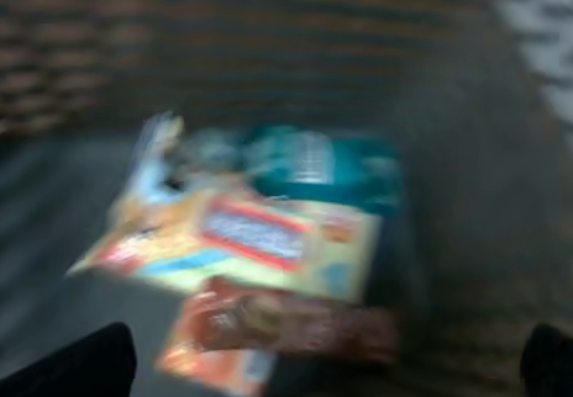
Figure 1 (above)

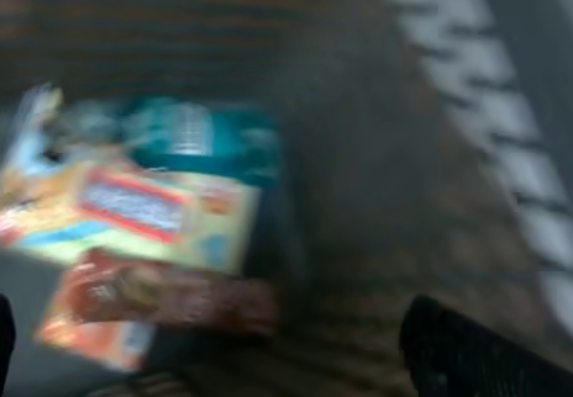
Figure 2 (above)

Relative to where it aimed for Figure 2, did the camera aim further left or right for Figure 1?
left
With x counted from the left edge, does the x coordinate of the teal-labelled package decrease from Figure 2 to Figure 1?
no
